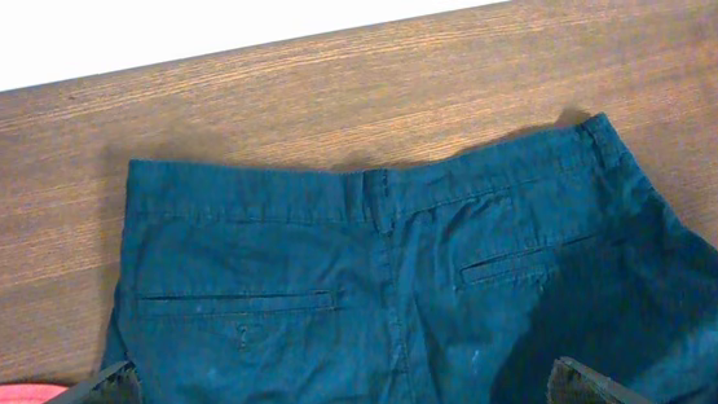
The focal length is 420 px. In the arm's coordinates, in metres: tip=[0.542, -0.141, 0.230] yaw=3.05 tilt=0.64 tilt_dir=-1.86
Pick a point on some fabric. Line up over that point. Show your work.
Fabric: pixel (353, 308)
Where the gripper would land: (302, 328)
Error right in the picture ~ 0.039 m
Error up in the picture ~ 0.015 m
Picture right, in the arm's axes = (cos(yaw), sin(yaw)) = (cos(3.05), sin(3.05)) = (-0.996, 0.091)
Picture up, in the arm's axes = (-sin(yaw), cos(yaw)) = (-0.091, -0.996)
Move = error right * picture right + error up * picture up = 0.039 * (-0.996, 0.091) + 0.015 * (-0.091, -0.996) = (-0.040, -0.011) m
New position = tip + move = (0.542, -0.141) + (-0.040, -0.011) = (0.502, -0.152) m
Distance to move = sqrt((-0.040)**2 + (-0.011)**2) = 0.041 m
Lined up before moving (within 0.02 m)? 0.041 >= 0.02, so no
